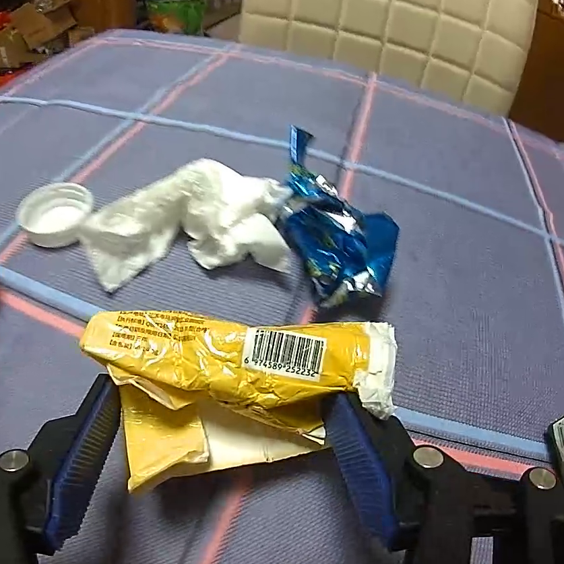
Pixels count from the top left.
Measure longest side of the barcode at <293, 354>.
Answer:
0.020 m
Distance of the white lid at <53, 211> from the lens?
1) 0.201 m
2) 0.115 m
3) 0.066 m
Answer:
1
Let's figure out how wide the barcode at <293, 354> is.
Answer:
0.011 m
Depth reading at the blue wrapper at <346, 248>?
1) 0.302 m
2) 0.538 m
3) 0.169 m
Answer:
3
